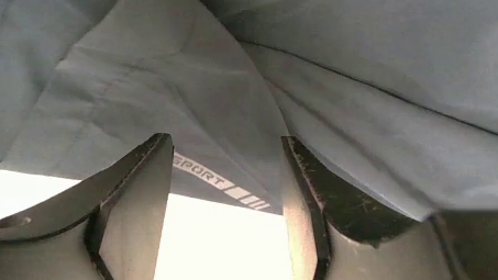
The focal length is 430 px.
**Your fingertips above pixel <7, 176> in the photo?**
yes

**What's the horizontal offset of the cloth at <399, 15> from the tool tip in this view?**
6.2 cm right

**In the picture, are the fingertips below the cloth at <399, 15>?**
yes

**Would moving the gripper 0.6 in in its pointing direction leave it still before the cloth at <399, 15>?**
yes

